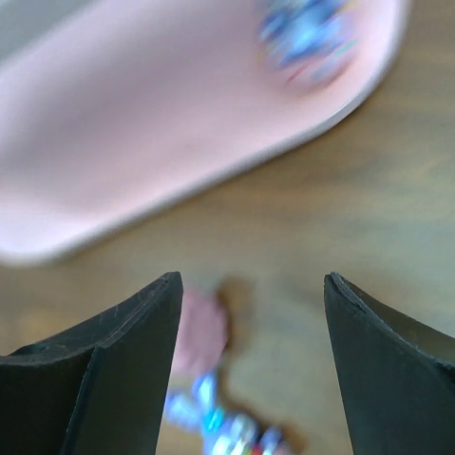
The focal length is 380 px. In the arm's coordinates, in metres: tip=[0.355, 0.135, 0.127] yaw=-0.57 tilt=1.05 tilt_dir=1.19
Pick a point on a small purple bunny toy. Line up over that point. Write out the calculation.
Small purple bunny toy: pixel (231, 434)
Spot straight below the gripper: (304, 281)
Gap right in the image: about -0.043 m
Gap up in the image: about -0.095 m
Image right, in the arm's axes = (cos(yaw), sin(yaw)) = (cos(-0.57), sin(-0.57)) = (0.842, -0.540)
Image up, in the arm's axes = (-sin(yaw), cos(yaw)) = (0.540, 0.842)
Move = gap right * image right + gap up * image up = -0.043 * (0.842, -0.540) + (-0.095) * (0.540, 0.842) = (-0.088, -0.057) m
Goal = tip + move = (0.355, 0.135) + (-0.088, -0.057) = (0.267, 0.078) m
Length of the move = sqrt((-0.088)^2 + (-0.057)^2) = 0.105 m
Lined up before moving (within 0.02 m)? 0.105 >= 0.02, so no
